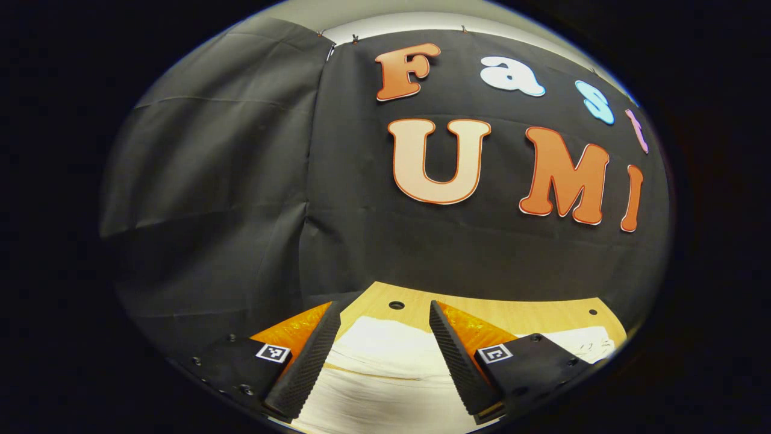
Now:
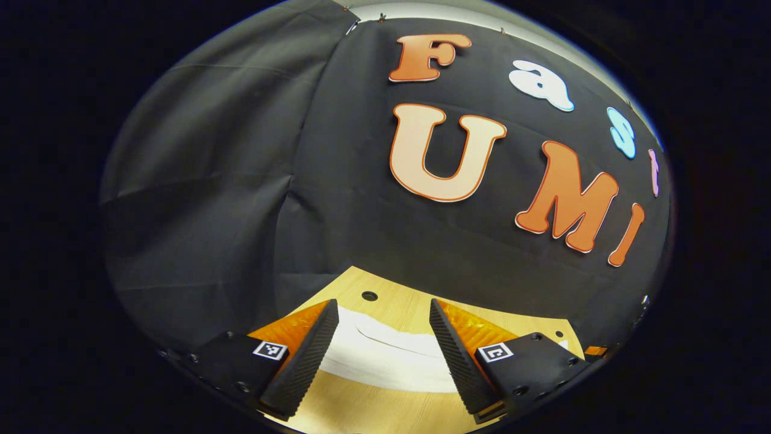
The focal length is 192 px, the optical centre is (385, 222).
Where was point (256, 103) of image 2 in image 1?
[261, 137]
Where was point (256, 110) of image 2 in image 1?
[263, 143]
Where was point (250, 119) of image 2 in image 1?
[259, 152]
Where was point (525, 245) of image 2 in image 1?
[535, 230]
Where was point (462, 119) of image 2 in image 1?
[450, 125]
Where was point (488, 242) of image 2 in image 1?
[500, 233]
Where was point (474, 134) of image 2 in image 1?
[463, 137]
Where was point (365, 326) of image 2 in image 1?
[397, 333]
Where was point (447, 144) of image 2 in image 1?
[441, 150]
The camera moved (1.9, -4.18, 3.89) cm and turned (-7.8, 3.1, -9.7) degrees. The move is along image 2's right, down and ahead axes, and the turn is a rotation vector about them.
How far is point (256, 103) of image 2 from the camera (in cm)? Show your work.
Match in image 1: (261, 137)
Lens distortion: too large to triangulate
Depth by eye ≈ 36.0 cm
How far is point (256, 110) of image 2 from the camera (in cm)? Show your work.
Match in image 1: (263, 143)
Lens distortion: too large to triangulate
Depth by eye ≈ 37.3 cm
